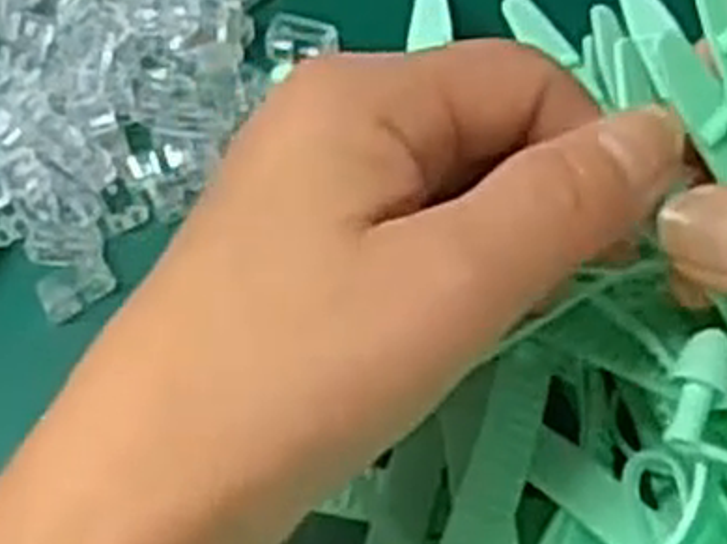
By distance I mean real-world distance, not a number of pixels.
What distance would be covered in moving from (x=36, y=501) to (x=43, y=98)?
0.467ft

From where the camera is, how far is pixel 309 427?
0.216 metres

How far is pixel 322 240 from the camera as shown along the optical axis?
21.8cm

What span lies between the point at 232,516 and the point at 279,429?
0.052 ft

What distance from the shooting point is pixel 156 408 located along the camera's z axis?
21.8 centimetres

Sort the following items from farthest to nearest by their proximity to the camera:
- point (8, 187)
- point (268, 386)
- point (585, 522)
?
point (8, 187) → point (585, 522) → point (268, 386)

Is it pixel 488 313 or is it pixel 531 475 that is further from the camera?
pixel 531 475

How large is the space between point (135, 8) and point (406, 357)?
167 millimetres

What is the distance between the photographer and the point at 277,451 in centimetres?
21.6

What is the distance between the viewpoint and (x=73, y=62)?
0.342m

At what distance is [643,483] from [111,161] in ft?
0.474

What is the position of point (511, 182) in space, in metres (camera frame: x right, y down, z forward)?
(0.024, -0.015, 0.229)

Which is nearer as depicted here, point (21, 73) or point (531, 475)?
point (531, 475)

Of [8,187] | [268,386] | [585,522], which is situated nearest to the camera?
[268,386]

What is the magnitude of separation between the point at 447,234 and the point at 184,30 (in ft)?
0.487

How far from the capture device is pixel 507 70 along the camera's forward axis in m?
0.246

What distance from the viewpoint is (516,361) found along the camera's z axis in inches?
11.50

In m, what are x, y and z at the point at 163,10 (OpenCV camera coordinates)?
(-0.050, -0.065, 0.350)

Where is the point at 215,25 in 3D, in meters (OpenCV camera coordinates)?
(-0.037, -0.061, 0.350)

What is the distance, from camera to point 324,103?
0.762ft

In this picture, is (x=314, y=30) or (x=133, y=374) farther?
(x=314, y=30)

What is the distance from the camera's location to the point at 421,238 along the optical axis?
22.1cm
